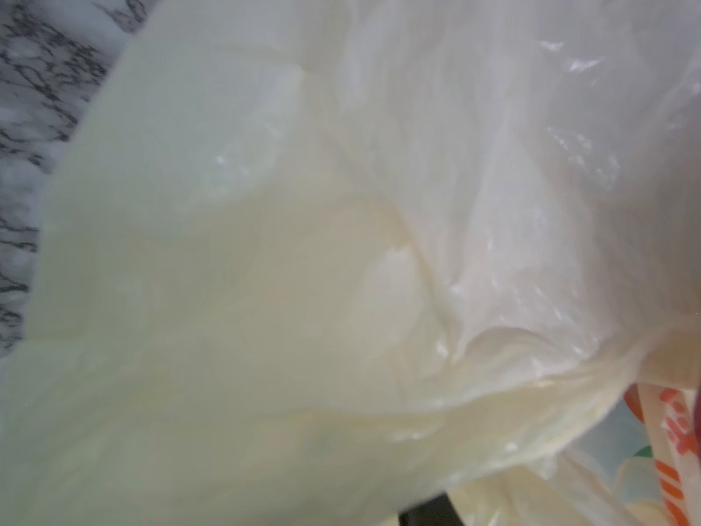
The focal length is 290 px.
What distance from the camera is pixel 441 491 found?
65mm

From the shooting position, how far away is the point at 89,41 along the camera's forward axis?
11.8 cm

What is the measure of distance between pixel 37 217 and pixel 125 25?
0.255ft

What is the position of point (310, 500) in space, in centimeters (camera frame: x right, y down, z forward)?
(-0.9, 4.9, 6.4)

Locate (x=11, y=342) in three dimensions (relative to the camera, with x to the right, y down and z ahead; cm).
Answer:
(-12.0, 2.6, 10.8)

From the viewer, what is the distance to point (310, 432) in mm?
135

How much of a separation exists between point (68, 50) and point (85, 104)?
0.061 feet

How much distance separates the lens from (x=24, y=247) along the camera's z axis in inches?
4.42

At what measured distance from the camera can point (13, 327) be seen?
108 millimetres

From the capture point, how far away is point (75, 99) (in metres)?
0.117

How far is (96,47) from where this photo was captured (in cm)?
11.8

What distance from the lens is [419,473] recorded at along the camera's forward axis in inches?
2.83

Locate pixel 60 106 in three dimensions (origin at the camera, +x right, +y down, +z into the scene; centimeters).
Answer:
(-10.9, -5.5, 11.5)

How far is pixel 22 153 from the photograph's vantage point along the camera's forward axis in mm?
112
